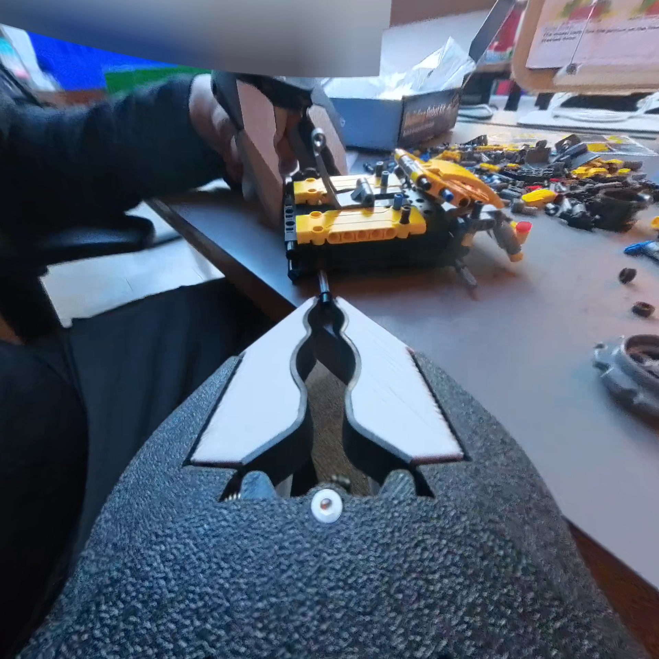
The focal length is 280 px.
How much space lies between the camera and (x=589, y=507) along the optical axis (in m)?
0.081

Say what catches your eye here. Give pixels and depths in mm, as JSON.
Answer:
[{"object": "open box", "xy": [392, 114], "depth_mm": 345}, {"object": "thin black axle", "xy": [323, 283], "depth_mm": 151}]

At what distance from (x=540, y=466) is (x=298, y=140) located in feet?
0.907

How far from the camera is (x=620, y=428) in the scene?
0.097 meters

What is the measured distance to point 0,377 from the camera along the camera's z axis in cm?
15.5

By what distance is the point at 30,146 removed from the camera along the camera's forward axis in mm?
264

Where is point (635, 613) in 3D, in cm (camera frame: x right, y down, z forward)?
(8.1, 7.5, 7.3)

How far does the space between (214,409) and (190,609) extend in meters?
0.041

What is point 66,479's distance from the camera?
6.39 inches

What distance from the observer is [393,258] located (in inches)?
6.54

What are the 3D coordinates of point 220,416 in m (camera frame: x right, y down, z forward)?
(-0.029, 0.023, 0.074)

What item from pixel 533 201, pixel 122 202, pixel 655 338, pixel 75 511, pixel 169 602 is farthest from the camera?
pixel 122 202

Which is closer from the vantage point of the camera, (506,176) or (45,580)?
(45,580)

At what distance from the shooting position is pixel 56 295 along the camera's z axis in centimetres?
137.5

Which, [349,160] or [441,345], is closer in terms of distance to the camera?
[441,345]

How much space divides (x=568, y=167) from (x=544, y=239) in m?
0.187

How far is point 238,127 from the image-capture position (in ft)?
0.611

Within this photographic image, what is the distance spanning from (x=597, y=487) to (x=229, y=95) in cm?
27.2
